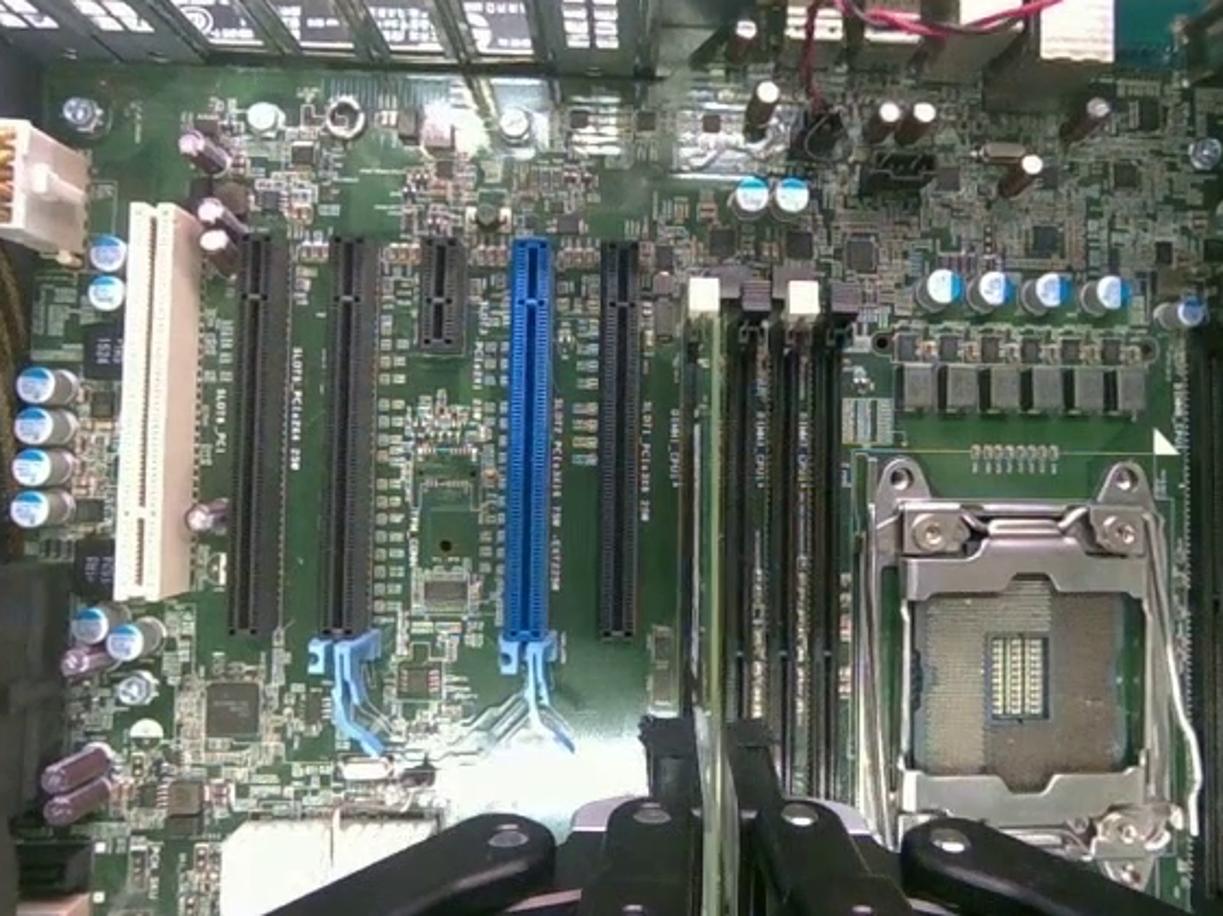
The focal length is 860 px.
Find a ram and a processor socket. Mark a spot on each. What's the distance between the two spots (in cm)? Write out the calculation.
Ram: at (712, 525), depth: about 19.9 cm
Processor socket: at (1015, 658), depth: about 20.3 cm
Gap across the image: about 7.9 cm
Depth gap = 20.3 - 19.9 = 0.4 cm
Distance = sqrt(gap across the image^2 + depth gap^2) = sqrt(7.9^2 + 0.4^2) = 7.9 cm
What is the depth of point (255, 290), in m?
0.193
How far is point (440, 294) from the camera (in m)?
0.196
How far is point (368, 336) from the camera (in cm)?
19.9
